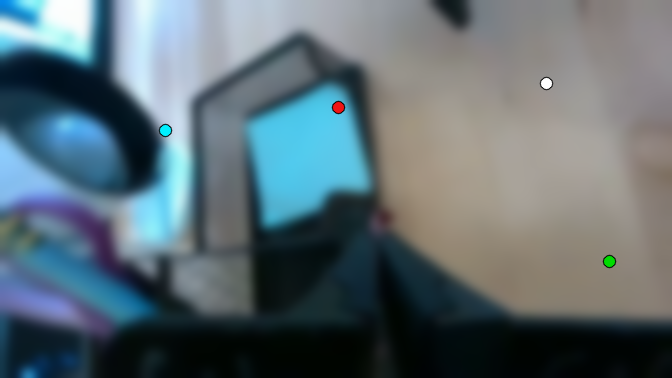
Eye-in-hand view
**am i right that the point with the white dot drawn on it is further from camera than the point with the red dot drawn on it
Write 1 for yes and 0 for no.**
0

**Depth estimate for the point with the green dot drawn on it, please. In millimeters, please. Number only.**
133

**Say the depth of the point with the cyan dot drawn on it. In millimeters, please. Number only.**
349

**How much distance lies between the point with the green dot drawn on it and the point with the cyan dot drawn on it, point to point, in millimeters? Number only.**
370

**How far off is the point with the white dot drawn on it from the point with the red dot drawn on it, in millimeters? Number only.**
110

